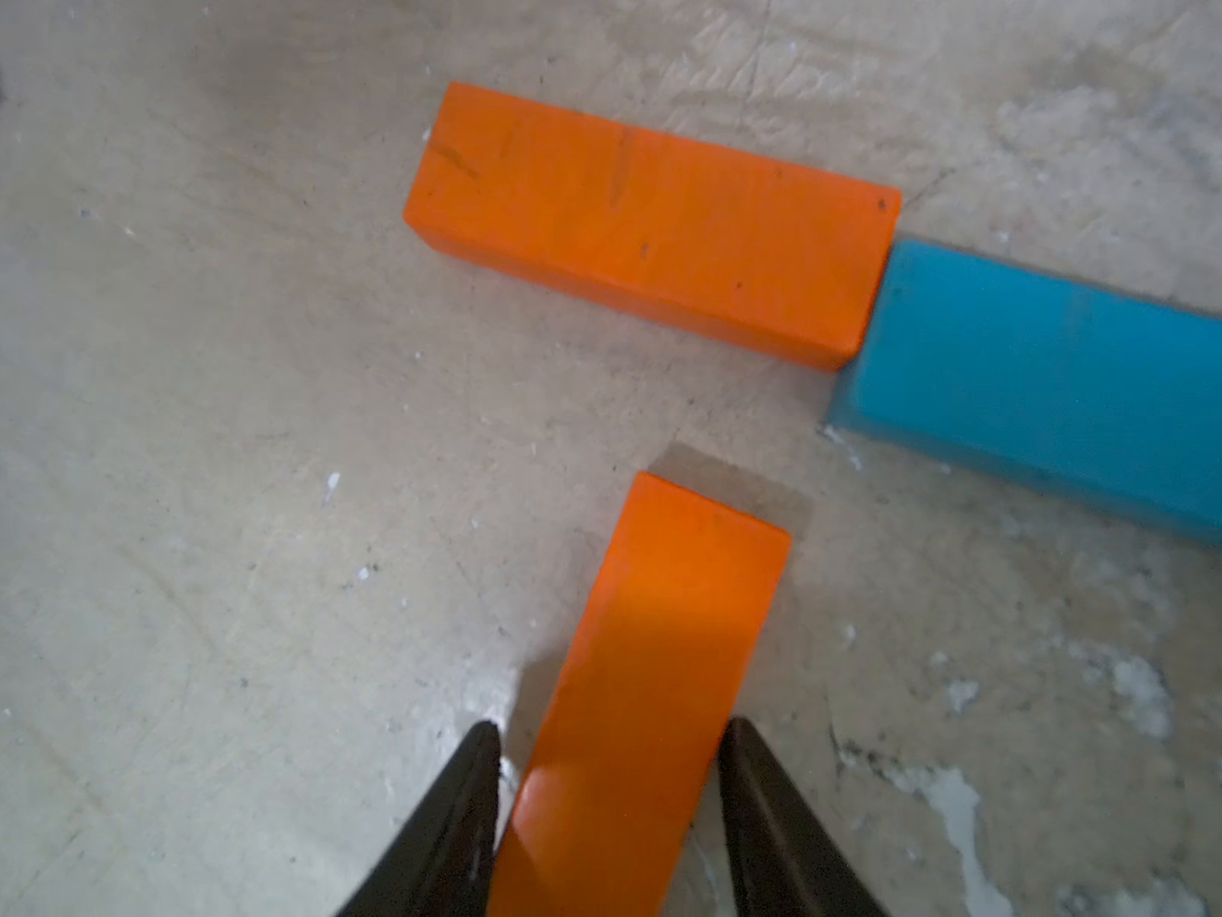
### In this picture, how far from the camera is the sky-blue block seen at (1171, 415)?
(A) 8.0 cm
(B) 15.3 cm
A

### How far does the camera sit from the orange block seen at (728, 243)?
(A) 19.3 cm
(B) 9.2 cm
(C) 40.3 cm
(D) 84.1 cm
B

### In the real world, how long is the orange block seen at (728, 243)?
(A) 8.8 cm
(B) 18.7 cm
A

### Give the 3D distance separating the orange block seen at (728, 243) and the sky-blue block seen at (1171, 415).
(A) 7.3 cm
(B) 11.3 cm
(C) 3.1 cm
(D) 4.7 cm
A

